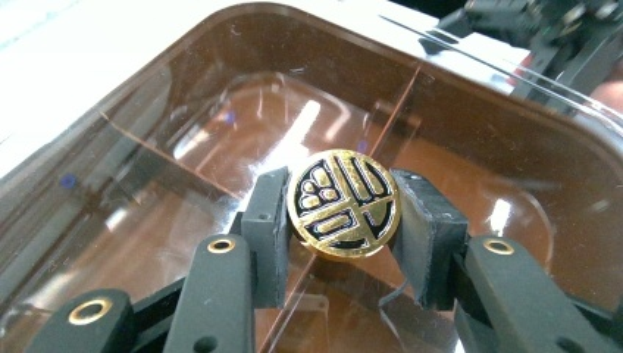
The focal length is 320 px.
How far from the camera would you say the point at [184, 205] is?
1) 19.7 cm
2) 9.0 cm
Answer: 1
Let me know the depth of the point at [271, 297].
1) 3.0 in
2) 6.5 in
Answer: 1
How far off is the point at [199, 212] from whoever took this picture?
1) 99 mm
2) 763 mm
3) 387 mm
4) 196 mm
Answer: 4
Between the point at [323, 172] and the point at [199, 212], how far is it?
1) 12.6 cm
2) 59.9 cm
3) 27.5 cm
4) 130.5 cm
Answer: 1
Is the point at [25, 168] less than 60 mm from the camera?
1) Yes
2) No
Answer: 2
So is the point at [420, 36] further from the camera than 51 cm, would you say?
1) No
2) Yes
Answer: 1
